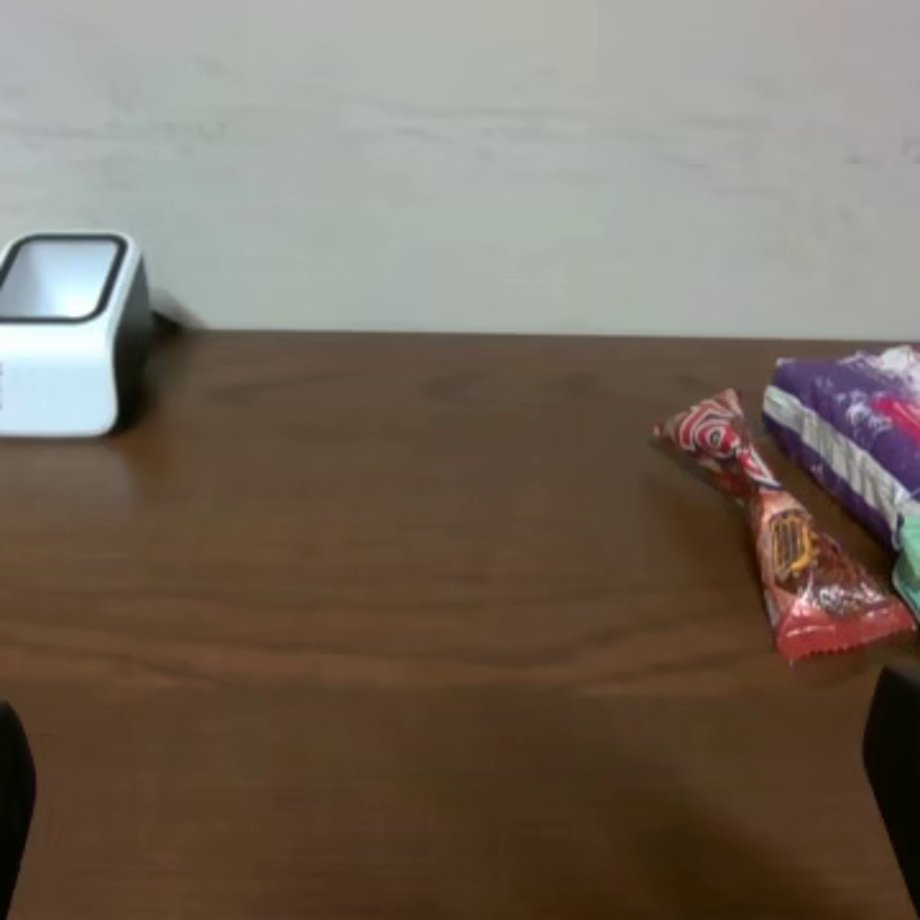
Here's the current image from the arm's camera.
The red packet seen at (834, 609) lies to the gripper's right.
Measured along the approach axis, the fingertips are short of the red packet seen at (834, 609) by 0.208 m.
